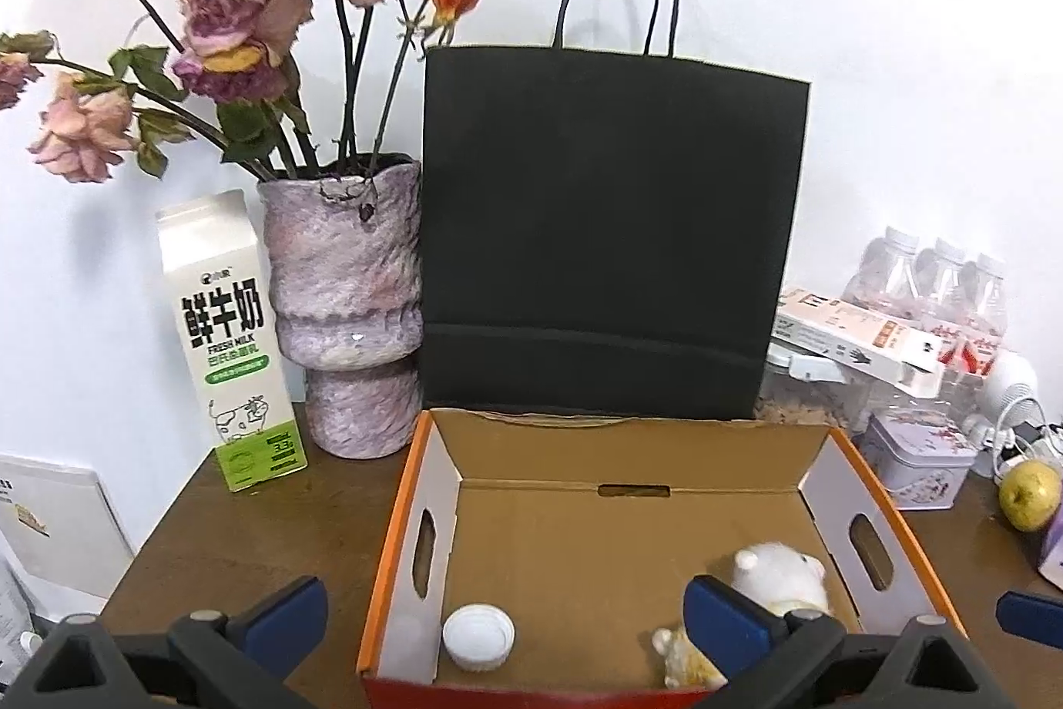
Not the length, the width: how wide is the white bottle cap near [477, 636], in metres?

0.041 m

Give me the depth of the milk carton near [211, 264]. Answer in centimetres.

34.7 cm

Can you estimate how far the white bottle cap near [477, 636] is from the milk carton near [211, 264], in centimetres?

30.1 cm

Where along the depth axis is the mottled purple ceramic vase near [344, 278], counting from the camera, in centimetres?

38.0 cm

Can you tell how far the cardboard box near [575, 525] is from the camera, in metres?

0.420 m

